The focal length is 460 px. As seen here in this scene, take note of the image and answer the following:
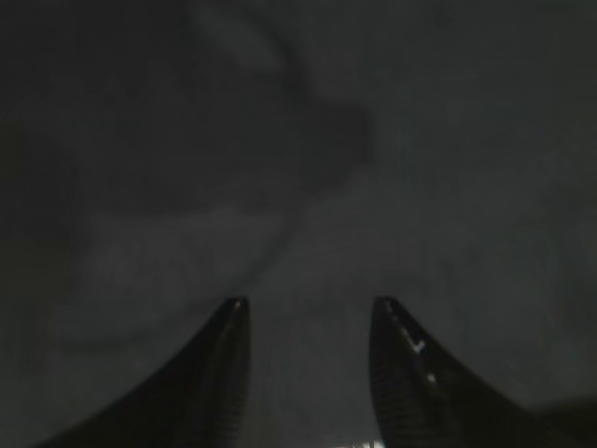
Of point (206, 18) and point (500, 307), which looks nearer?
point (206, 18)

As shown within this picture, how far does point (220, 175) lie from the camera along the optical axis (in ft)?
0.584

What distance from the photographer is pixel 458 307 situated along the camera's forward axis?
0.650ft

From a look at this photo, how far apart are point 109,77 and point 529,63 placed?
6.04 inches

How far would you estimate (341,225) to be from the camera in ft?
0.607

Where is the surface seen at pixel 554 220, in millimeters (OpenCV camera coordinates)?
(103, 5, 187)

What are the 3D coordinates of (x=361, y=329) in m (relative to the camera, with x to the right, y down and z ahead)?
(0.027, 0.053, 0.201)

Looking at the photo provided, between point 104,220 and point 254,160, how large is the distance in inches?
2.51

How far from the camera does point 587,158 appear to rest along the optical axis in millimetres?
180

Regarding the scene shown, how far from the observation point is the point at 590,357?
0.208m

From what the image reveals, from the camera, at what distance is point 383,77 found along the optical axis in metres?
0.171

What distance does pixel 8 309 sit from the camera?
191 mm

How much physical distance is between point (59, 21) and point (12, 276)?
0.101 m

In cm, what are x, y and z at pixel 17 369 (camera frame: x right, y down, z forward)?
(-12.1, 6.9, 19.9)

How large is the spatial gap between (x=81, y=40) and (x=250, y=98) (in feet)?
0.204

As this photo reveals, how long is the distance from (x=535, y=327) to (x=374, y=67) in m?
0.132

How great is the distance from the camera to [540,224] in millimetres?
187

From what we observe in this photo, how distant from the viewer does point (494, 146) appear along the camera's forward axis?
7.02 inches
